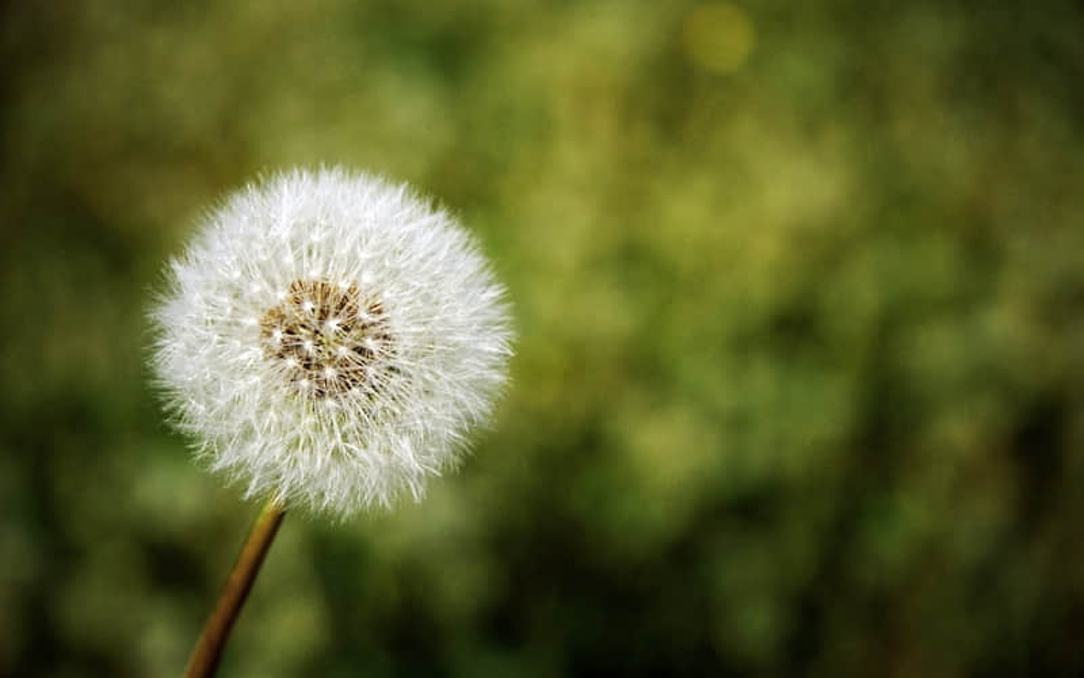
Looking at this photo, what's the depth of the white fluffy sphere located at 331,341? Roughly is fine. About 6 inches
At what distance from the camera does point 362,465 appear? Roughly is fine. About 6 inches
distance camera the brown center of seed head located at 327,338
Roughly is fine. About 6 inches
